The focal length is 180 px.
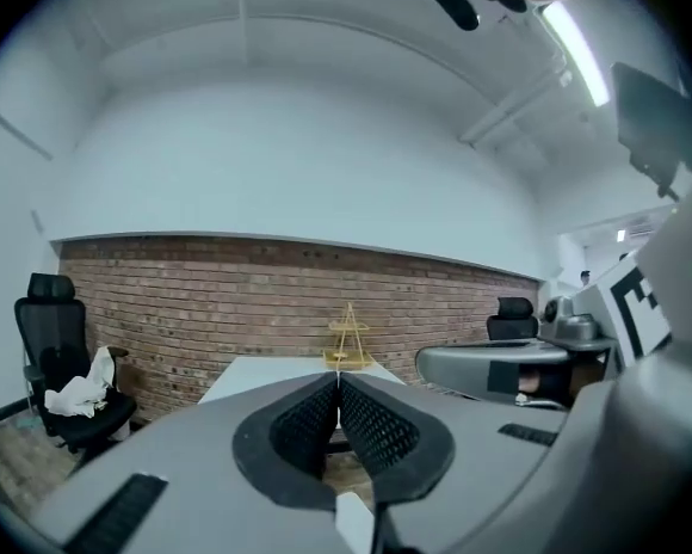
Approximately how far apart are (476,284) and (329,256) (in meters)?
1.336

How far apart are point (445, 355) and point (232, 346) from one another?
1104 mm

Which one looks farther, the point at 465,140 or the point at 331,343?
the point at 465,140

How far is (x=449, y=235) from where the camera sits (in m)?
1.218

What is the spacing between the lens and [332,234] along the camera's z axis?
96.9 cm

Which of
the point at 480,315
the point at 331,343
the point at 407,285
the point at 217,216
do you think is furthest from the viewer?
the point at 480,315

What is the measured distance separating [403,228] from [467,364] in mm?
1110

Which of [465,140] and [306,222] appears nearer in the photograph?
[306,222]

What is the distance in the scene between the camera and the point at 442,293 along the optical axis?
131.0 centimetres

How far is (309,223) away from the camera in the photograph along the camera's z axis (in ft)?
3.079

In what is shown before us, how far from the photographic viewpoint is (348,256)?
1119 millimetres

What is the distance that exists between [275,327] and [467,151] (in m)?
2.311

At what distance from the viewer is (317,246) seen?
106.8 centimetres

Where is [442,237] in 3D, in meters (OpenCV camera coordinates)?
(0.679, -0.285, 1.194)

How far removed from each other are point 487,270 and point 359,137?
160.2 cm

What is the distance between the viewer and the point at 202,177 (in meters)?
0.784

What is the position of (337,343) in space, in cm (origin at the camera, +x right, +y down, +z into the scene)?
(-5.2, 40.2, 105.1)

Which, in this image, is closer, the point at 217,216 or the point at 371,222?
the point at 217,216

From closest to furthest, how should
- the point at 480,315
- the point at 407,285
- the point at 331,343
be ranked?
the point at 331,343 → the point at 407,285 → the point at 480,315

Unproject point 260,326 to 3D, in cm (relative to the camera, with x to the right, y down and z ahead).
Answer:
(-48.1, 28.0, 93.6)

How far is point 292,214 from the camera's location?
918mm

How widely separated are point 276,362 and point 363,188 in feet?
3.707

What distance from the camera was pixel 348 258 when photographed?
1118 mm
